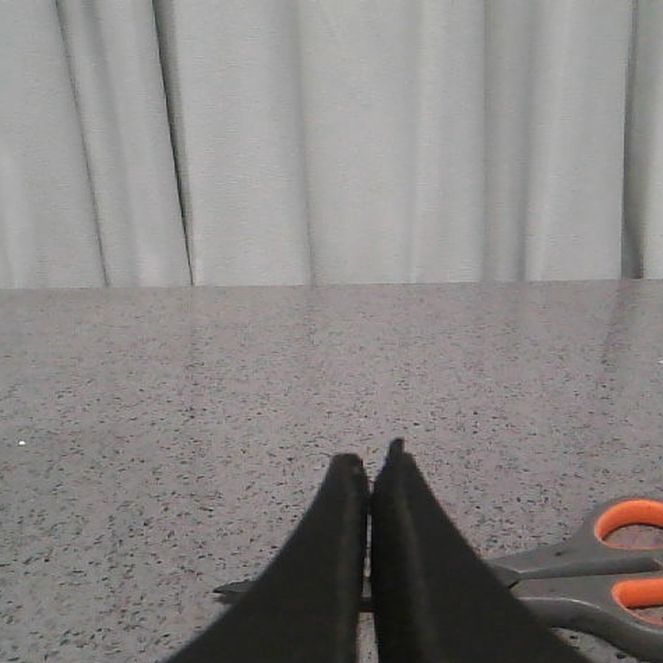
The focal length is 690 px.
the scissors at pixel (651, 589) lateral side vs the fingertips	Right.
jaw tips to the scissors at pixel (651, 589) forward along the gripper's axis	0.09 metres.
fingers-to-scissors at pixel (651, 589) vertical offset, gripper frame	Down by 0.10 metres.
